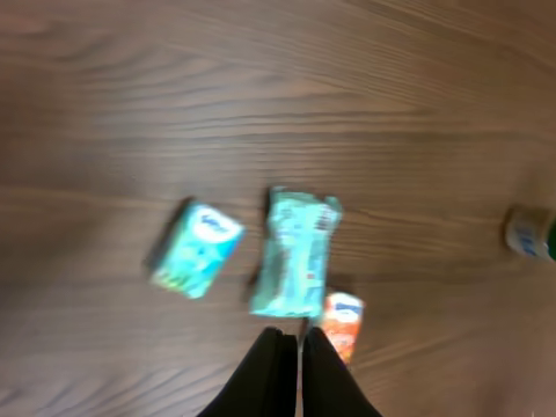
1. Depth of the spot at (548, 330) minus depth of the spot at (379, 338)?
A. 9 cm B. 14 cm C. 5 cm D. 24 cm
B
2. Estimate depth: the spot at (58, 28).
A. 28 cm B. 61 cm C. 133 cm
A
3. How far into the scene is the spot at (277, 121), counting from the camera?
A. 36 cm B. 10 cm C. 66 cm D. 19 cm
A
4. Checking: how far is the spot at (103, 270) from my camera right now?
A. 45 cm B. 32 cm
B
